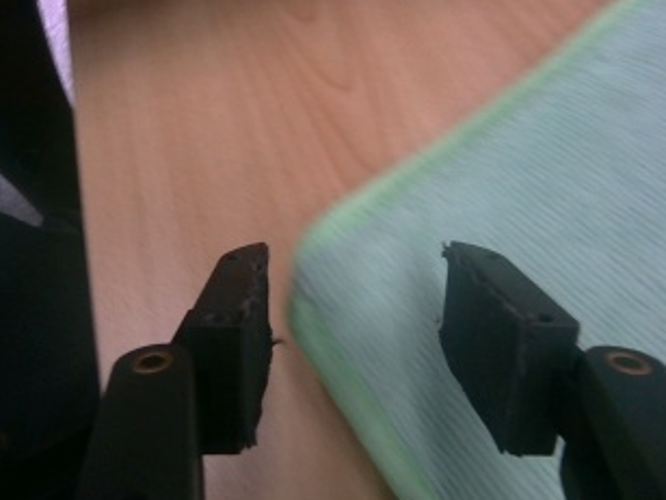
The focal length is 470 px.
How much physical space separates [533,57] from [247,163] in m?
0.10

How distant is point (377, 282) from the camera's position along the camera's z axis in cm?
13.2

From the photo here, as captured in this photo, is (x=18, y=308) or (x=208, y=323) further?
(x=18, y=308)

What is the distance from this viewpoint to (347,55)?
17.1cm

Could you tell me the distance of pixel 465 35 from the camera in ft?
0.54

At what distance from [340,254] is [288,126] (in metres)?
0.05

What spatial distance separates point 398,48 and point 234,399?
0.460 ft

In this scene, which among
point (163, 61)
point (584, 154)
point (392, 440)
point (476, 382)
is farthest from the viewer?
point (163, 61)

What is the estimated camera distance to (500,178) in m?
0.14

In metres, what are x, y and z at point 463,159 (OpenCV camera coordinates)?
(0.040, -0.028, 0.144)

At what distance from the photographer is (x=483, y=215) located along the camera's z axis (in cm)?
13.5

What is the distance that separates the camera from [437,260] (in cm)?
13.2

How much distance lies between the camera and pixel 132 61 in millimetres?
190

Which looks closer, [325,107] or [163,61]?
[325,107]

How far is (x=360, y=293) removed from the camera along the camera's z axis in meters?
0.13

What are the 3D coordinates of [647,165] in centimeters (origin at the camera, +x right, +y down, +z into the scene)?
(8.8, -2.4, 13.4)

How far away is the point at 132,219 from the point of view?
156 mm

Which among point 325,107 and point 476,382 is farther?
point 325,107

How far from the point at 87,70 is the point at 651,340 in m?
0.22

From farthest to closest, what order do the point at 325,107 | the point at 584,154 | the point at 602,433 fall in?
the point at 325,107 → the point at 584,154 → the point at 602,433

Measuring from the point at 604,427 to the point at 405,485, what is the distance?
0.06 metres

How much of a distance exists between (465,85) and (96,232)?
5.23 inches

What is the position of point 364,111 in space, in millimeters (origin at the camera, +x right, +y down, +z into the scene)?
(10, -46, 158)
